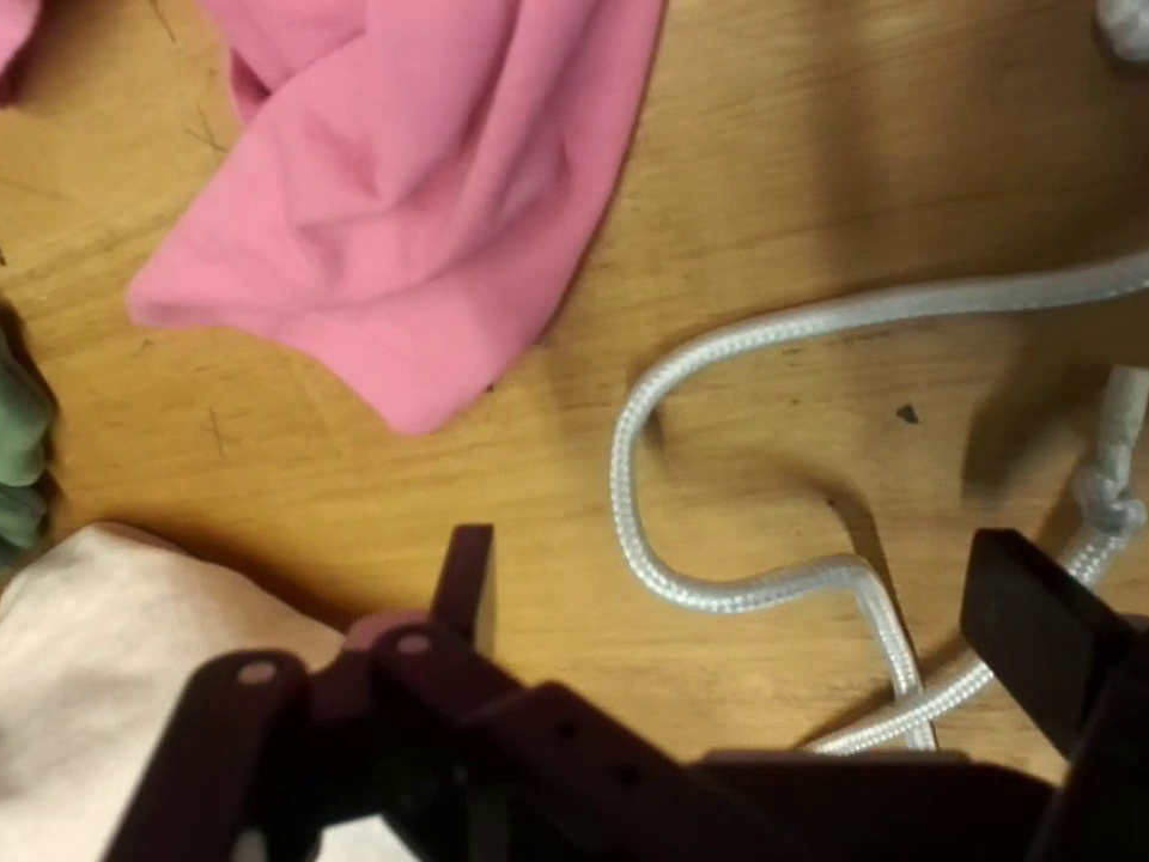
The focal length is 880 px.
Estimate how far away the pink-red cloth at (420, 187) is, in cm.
16.2
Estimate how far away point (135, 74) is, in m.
0.193
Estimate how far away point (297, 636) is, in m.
0.255
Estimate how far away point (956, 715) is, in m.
0.217
